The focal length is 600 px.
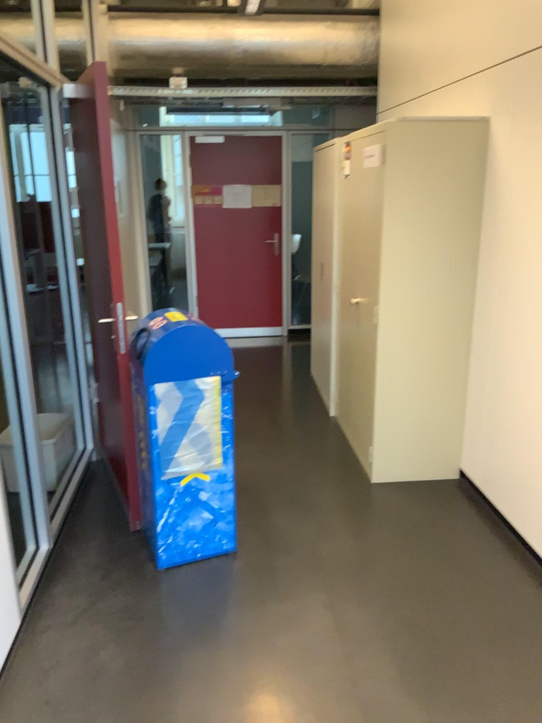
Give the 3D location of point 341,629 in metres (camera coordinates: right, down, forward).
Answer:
(0.27, 1.03, 2.25)

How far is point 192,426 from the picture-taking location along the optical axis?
8.28 ft

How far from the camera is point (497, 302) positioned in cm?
287

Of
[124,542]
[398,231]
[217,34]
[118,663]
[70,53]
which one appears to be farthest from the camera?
[217,34]

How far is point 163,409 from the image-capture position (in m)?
2.46

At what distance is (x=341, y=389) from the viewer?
12.7 feet

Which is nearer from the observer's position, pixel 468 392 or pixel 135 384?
pixel 135 384

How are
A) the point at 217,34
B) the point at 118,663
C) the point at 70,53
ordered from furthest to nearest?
the point at 217,34
the point at 70,53
the point at 118,663

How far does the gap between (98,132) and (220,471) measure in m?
1.54

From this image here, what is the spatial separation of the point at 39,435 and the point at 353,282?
1941mm

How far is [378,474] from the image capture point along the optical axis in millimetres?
3373

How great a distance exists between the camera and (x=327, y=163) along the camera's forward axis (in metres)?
4.34

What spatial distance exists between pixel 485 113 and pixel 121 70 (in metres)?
3.15

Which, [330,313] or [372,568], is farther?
[330,313]

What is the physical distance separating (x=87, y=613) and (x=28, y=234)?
79.6 inches

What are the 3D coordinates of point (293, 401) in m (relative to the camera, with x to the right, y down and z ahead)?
(0.18, 0.37, 4.68)

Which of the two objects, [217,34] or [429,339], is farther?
[217,34]

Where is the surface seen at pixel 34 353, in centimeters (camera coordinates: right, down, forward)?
(-132, 0, 336)

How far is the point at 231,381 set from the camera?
353 cm

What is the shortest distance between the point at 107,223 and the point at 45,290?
91cm

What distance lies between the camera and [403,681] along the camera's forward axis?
202 centimetres

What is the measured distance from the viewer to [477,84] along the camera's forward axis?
298cm

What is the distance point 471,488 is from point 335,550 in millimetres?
932
